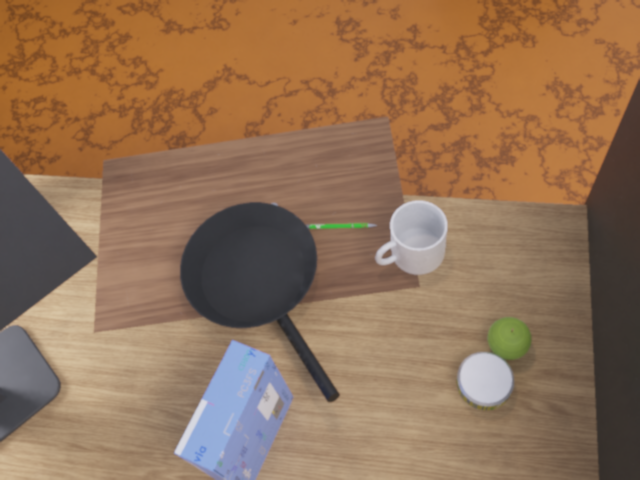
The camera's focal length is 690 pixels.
- sensor-to-mug located at (418,234) distance: 1.2 meters
- the can located at (485,381) or the box located at (237,416) nearer camera: The box
- farther from lens, the pen located at (339,226) or the surface at (276,371): The pen located at (339,226)
